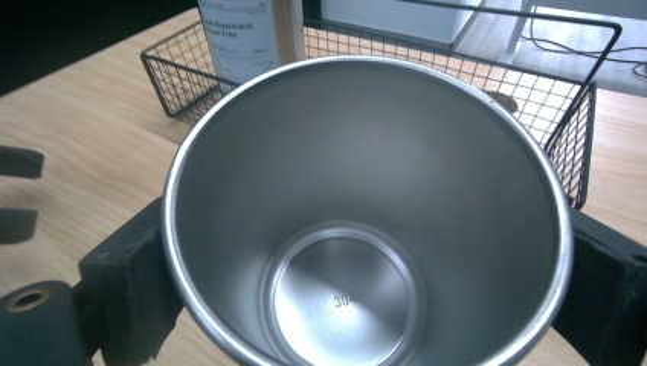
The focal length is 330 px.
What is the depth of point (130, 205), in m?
0.292
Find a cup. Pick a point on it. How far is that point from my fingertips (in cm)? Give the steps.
Where the fingertips would meet: at (349, 202), depth ≈ 11.2 cm
Cup: at (366, 206), depth ≈ 11.3 cm
Forward = object depth − fingertip depth = 11.3 − 11.2 = 0.1 cm
Right of the fingertips ≈ 0.6 cm
Down from the fingertips ≈ 0.2 cm
Straight-line distance = √(forward² + right² + down²) = √(0.1² + 0.6² + 0.2²) = 0.6 cm
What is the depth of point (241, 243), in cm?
9.4
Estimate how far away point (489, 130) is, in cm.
8.0
